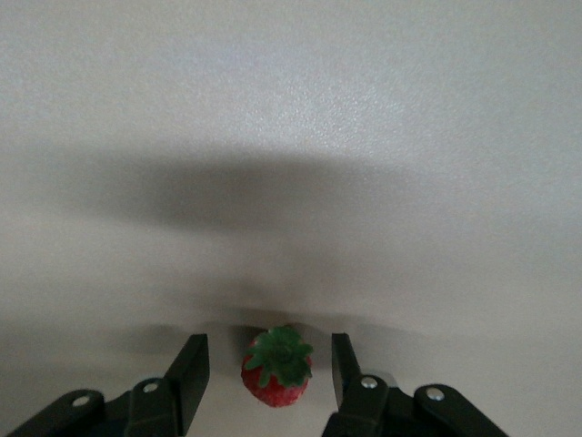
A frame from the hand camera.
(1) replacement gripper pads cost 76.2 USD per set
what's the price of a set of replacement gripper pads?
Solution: 76.2 USD
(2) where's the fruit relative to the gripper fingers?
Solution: between the two fingers
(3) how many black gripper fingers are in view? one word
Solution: two
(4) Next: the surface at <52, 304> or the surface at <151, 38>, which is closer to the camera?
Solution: The surface at <151, 38>
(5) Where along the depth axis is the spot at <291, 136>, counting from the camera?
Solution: 15.1 centimeters
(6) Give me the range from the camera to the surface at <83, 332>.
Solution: 16.9 centimeters
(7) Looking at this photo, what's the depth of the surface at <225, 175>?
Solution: 15.5 centimeters
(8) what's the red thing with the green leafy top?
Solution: It's a strawberry.
